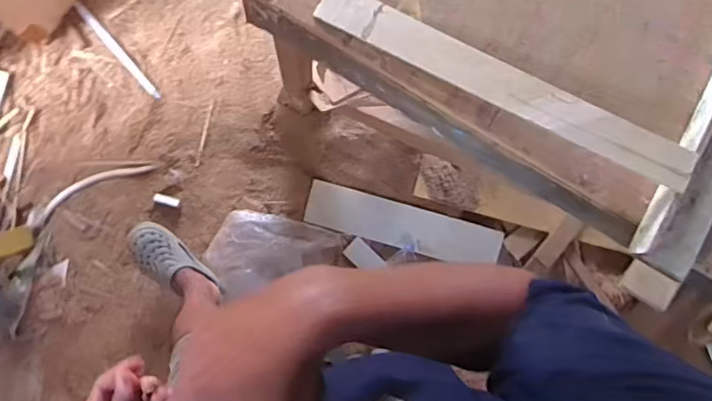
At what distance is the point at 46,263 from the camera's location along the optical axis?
1.479 m

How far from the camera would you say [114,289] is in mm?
1508

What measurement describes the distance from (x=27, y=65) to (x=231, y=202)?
70.5cm

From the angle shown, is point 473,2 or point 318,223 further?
point 318,223

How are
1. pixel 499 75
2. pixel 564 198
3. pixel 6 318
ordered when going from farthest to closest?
pixel 6 318 → pixel 564 198 → pixel 499 75

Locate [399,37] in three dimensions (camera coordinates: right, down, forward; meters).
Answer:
(0.065, -0.247, 0.804)

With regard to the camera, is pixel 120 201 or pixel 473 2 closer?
pixel 473 2

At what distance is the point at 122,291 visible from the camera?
150.9cm

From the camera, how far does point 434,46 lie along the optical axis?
802 millimetres

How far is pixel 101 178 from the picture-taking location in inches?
59.13

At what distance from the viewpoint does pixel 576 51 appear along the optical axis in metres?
0.855

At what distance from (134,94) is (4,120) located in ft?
1.213

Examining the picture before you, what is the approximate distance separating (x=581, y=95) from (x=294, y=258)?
3.035 feet

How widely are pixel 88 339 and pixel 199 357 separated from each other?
1366 millimetres

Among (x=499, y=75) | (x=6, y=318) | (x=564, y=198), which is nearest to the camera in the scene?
(x=499, y=75)

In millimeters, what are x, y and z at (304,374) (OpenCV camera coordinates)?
(-35, 118, 359)

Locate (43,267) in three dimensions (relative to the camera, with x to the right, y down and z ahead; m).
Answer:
(-0.870, 0.187, 1.479)

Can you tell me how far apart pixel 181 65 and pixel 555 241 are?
1.208m

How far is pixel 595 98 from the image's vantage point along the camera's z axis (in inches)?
33.25

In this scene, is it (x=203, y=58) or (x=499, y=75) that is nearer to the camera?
(x=499, y=75)

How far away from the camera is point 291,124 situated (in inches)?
60.04

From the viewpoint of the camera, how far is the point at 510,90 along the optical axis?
79.7 cm

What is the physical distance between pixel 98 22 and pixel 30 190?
525mm
